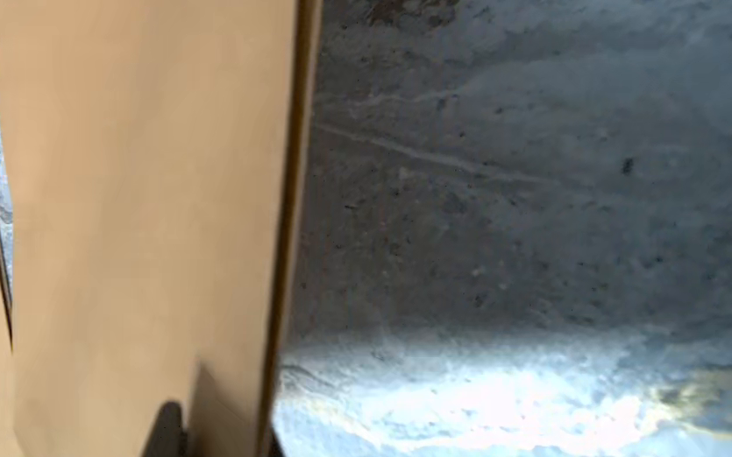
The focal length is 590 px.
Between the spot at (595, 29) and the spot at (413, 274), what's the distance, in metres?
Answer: About 0.070 metres
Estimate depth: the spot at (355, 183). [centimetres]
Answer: About 17.0 centimetres
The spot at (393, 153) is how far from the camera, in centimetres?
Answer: About 16.3 centimetres
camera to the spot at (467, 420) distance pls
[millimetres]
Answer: About 169 millimetres
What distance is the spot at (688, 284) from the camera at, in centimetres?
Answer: About 14.2 centimetres
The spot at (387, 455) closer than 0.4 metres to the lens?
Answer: Yes
